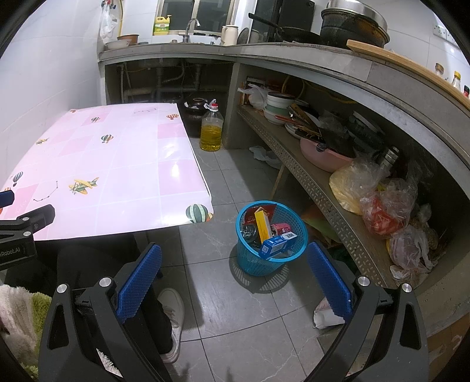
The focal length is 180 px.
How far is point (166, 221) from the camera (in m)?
0.225
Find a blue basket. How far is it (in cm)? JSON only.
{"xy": [255, 266], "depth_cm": 58.6}
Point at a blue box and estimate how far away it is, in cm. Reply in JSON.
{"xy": [275, 246], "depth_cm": 48.3}
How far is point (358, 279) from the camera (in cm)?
6.3
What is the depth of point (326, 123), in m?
0.738
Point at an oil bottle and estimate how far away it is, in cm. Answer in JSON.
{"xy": [213, 120], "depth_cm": 121.3}
